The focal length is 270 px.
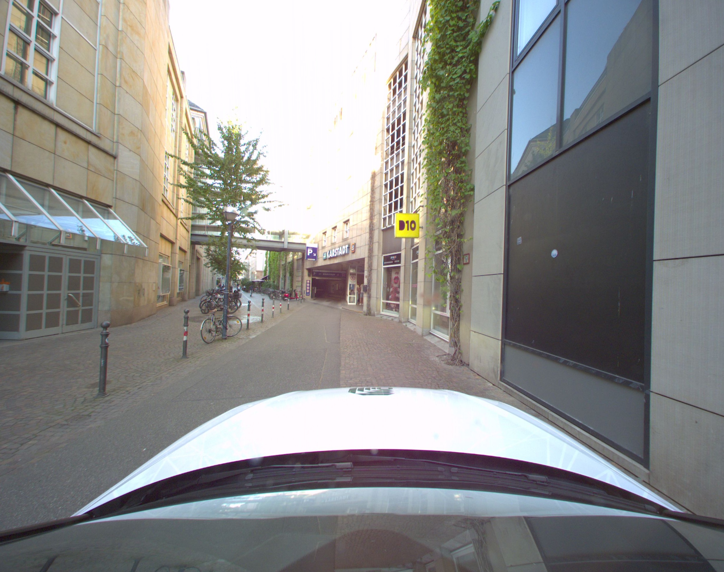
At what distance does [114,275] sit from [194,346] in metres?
4.61

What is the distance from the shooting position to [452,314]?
19.6 ft

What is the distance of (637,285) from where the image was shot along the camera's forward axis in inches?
88.3

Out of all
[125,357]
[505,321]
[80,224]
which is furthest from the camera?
[80,224]

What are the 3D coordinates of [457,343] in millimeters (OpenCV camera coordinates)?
(1951, 1253, 5859)

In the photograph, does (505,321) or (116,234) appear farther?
(116,234)

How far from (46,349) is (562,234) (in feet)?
32.6

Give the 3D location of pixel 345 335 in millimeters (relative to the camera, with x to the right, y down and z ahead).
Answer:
(-696, 1590, 8562)

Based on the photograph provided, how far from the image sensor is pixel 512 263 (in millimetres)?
4007

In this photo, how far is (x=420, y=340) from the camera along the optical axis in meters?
7.89

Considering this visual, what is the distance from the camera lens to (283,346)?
7.02 meters

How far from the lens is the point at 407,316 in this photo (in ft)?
38.6

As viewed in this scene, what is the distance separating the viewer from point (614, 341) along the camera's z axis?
2397 millimetres

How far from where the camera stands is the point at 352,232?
58.1ft

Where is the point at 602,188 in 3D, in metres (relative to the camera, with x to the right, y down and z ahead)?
(2.24, -0.90, 2.58)

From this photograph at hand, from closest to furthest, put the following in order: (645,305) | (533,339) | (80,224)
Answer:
1. (645,305)
2. (533,339)
3. (80,224)

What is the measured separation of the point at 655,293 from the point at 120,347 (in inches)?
365

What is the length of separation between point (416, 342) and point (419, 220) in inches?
161

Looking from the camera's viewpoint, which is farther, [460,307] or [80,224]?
[80,224]

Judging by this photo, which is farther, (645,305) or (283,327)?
(283,327)

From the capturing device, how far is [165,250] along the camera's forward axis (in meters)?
15.2

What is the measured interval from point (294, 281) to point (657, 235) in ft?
109

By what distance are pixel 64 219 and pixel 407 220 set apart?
9221mm
